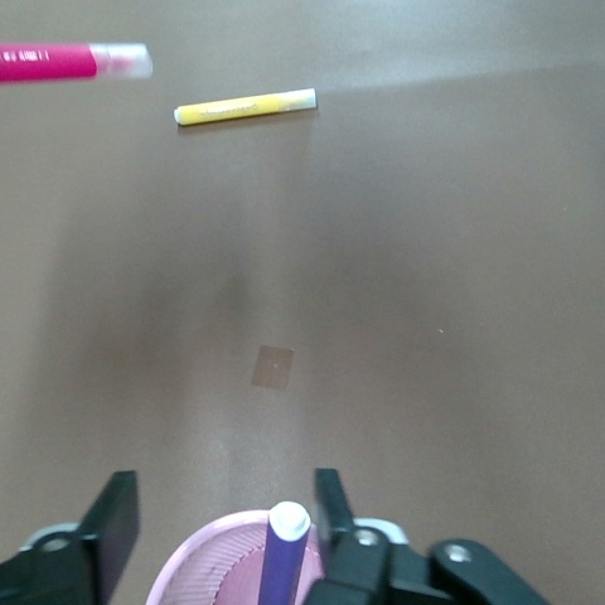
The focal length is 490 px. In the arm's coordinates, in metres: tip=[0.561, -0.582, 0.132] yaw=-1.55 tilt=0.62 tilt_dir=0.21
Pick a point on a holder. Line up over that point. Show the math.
Holder: pixel (209, 576)
Going straight down, the gripper lands at: (253, 515)
Offset right in the picture ≈ -0.023 m
Offset up in the picture ≈ -0.024 m
Picture right, in the arm's axes = (cos(yaw), sin(yaw)) = (cos(-1.55), sin(-1.55)) = (0.021, -1.000)
Picture up, in the arm's axes = (-sin(yaw), cos(yaw)) = (1.000, 0.021)
Move = offset right × picture right + offset up × picture up = -0.023 × (0.021, -1.000) + (-0.024) × (1.000, 0.021) = (-0.024, 0.022) m
New position = tip + move = (0.561, -0.582) + (-0.024, 0.022) = (0.537, -0.560) m
Distance to move = √((-0.024)² + 0.022²) = 0.033 m
Lined up before moving (within 0.02 m)? 0.033 ≥ 0.02, so no
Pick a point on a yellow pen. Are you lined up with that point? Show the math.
Yellow pen: pixel (245, 107)
Going straight down, the gripper lands at: (253, 515)
Offset right in the picture ≈ -0.014 m
Offset up in the picture ≈ 0.359 m
Picture right, in the arm's axes = (cos(yaw), sin(yaw)) = (cos(-1.55), sin(-1.55)) = (0.021, -1.000)
Picture up, in the arm's axes = (-sin(yaw), cos(yaw)) = (1.000, 0.021)
Move = offset right × picture right + offset up × picture up = -0.014 × (0.021, -1.000) + 0.359 × (1.000, 0.021) = (0.359, 0.022) m
New position = tip + move = (0.561, -0.582) + (0.359, 0.022) = (0.920, -0.560) m
Distance to move = √(0.359² + 0.022²) = 0.360 m
Lined up (within 0.02 m)? 0.360 ≥ 0.02, so no
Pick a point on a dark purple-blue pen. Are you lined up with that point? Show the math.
Dark purple-blue pen: pixel (284, 561)
Going straight down, the gripper lands at: (253, 515)
Offset right in the picture ≈ 0.020 m
Offset up in the picture ≈ -0.021 m
Picture right, in the arm's axes = (cos(yaw), sin(yaw)) = (cos(-1.55), sin(-1.55)) = (0.021, -1.000)
Picture up, in the arm's axes = (-sin(yaw), cos(yaw)) = (1.000, 0.021)
Move = offset right × picture right + offset up × picture up = 0.020 × (0.021, -1.000) + (-0.021) × (1.000, 0.021) = (-0.021, -0.020) m
New position = tip + move = (0.561, -0.582) + (-0.021, -0.020) = (0.540, -0.602) m
Distance to move = √((-0.021)² + (-0.020)²) = 0.029 m
Lined up (within 0.02 m)? 0.029 ≥ 0.02, so no
